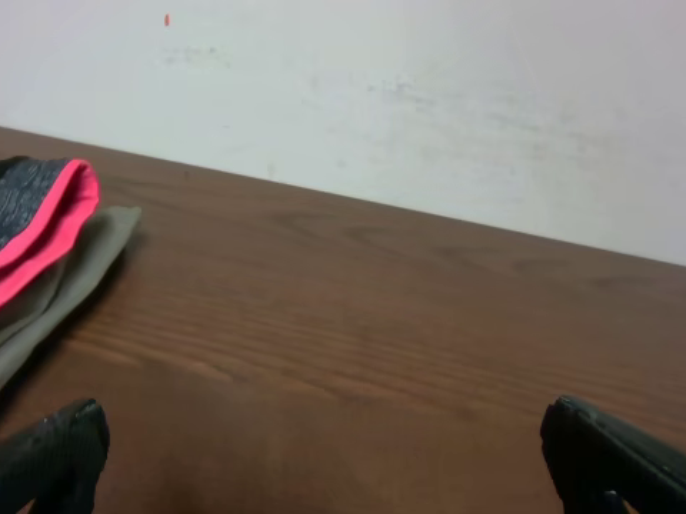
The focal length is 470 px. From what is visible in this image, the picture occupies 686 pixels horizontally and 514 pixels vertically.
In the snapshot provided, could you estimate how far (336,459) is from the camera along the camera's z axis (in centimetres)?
28.3

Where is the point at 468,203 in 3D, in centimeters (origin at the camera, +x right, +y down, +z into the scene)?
(16.7, -7.2, 62.9)

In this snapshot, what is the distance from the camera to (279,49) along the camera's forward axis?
0.53 meters

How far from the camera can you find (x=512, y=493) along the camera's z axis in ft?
0.96

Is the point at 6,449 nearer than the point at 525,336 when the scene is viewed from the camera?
Yes

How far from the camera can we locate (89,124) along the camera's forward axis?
57.8cm

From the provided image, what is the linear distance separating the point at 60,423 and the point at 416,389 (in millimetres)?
300

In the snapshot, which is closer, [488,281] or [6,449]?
[6,449]

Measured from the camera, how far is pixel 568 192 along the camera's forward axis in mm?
620

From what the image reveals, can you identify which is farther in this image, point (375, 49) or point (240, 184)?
point (240, 184)

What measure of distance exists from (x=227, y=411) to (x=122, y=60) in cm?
45.6

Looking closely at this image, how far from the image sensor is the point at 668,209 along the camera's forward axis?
2.072 feet

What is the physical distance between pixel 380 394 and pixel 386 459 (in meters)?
0.05

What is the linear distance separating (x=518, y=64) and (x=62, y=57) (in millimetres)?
538

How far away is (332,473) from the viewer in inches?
10.81

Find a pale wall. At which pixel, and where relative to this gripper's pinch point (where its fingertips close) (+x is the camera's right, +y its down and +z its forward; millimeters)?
(439, 100), offset (120, -222, 466)

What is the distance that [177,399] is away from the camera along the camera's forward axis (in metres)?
0.29

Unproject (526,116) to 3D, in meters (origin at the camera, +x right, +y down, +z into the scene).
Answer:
(0.224, -0.172, 0.571)
